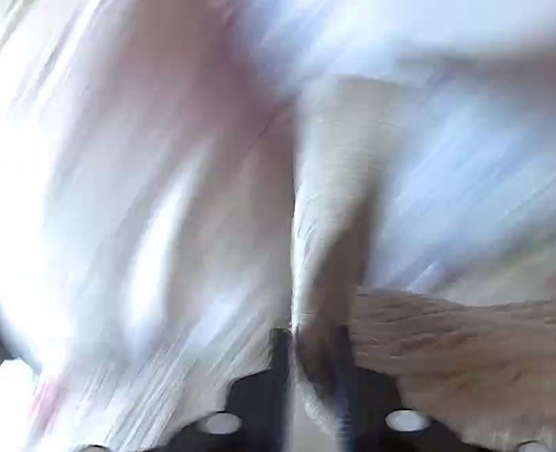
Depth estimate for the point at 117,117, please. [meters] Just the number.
0.285
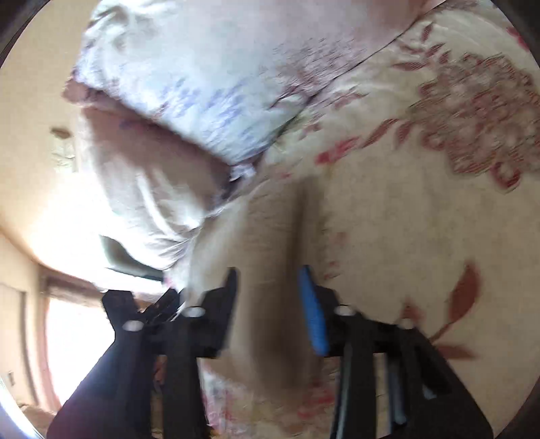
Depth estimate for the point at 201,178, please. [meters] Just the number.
0.320
